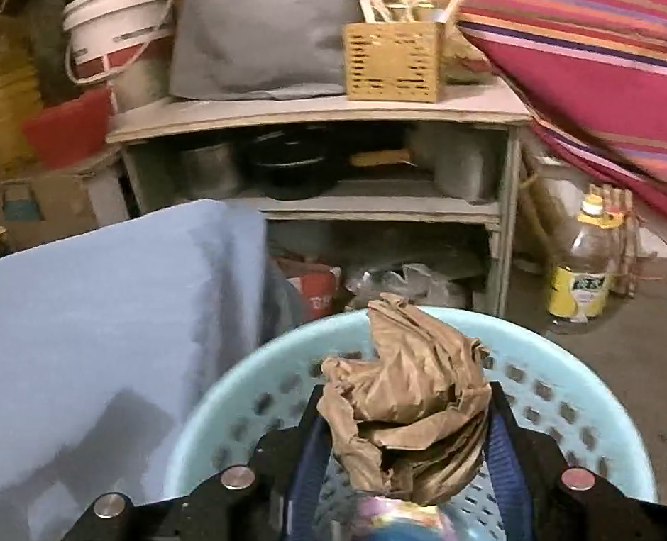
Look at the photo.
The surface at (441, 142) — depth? 75.7 centimetres
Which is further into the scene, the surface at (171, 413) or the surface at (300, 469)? The surface at (171, 413)
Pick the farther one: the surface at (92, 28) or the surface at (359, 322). The surface at (92, 28)
